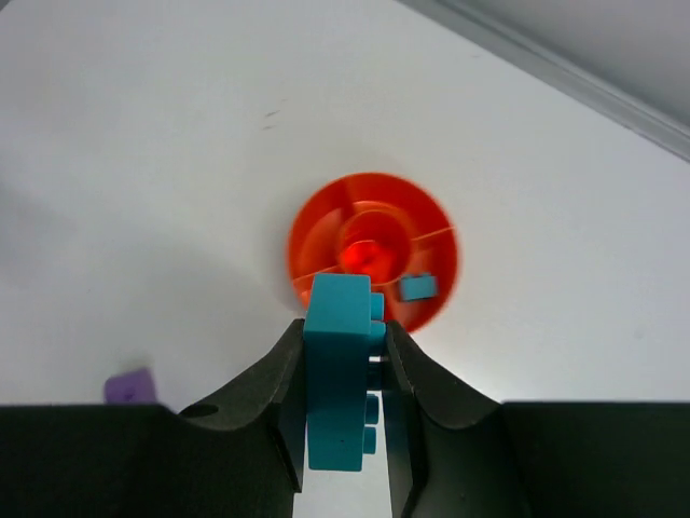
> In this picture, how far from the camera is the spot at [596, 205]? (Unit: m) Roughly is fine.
0.48 metres.
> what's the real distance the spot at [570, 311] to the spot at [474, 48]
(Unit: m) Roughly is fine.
0.33 metres.
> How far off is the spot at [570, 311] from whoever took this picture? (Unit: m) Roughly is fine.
0.45 metres.
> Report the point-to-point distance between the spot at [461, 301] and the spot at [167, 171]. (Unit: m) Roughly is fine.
0.35 metres.
